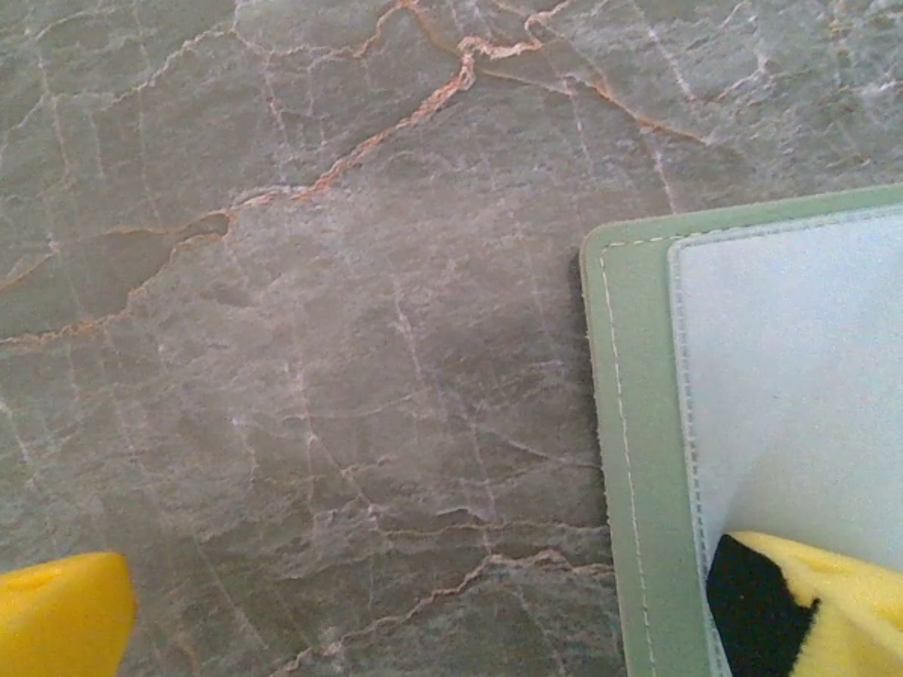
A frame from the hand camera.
- Hey, is the hand aimed at the sage-green card holder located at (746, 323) to within about 1.2in? (yes/no)
- No
- how far do the fingers have to go forward to get to the sage-green card holder
I need it in inches.
- 0.7in
